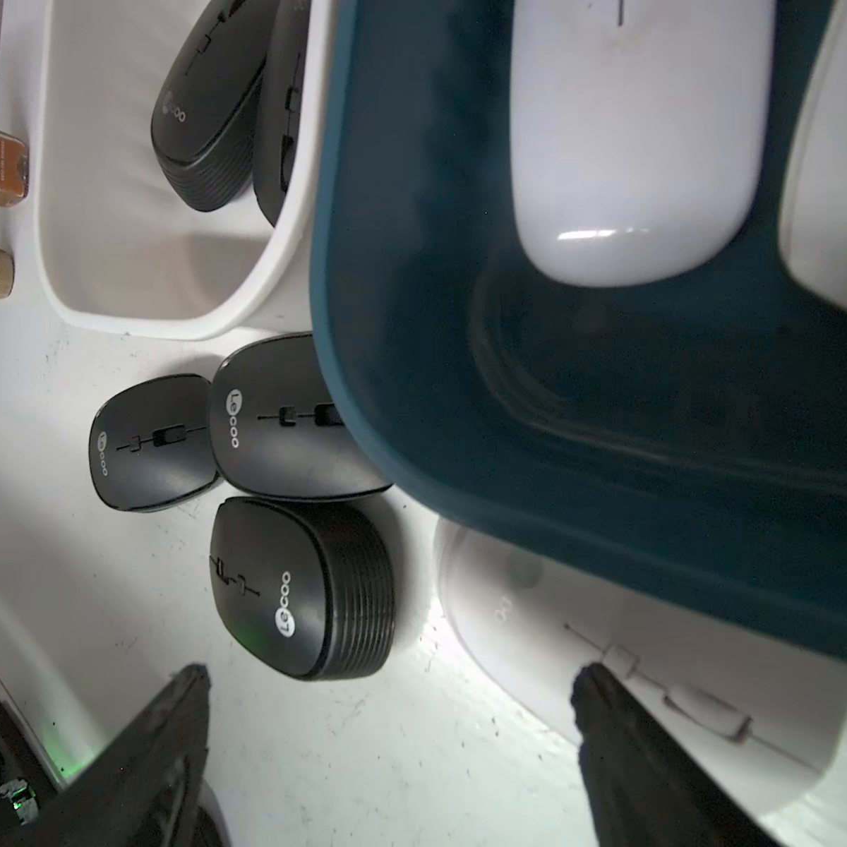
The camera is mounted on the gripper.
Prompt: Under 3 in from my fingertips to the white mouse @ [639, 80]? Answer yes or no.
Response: No

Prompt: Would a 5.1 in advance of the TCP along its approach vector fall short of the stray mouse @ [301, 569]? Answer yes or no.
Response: No

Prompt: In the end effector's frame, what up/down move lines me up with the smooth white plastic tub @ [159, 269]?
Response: The gripper should go 1.8 in up.

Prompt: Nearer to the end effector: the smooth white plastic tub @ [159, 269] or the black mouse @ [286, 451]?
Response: Pretty sure it's the black mouse.

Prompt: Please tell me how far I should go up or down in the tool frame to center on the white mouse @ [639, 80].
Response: Shift 4.1 in up.

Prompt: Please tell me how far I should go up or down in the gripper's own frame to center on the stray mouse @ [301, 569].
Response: It's 1.1 in down in the gripper's frame.

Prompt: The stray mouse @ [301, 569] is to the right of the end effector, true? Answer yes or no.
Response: No

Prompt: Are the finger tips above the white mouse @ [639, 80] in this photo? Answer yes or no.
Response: No.

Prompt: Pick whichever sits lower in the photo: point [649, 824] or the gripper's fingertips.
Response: In the photo, point [649, 824] appears lower than the gripper's fingertips.

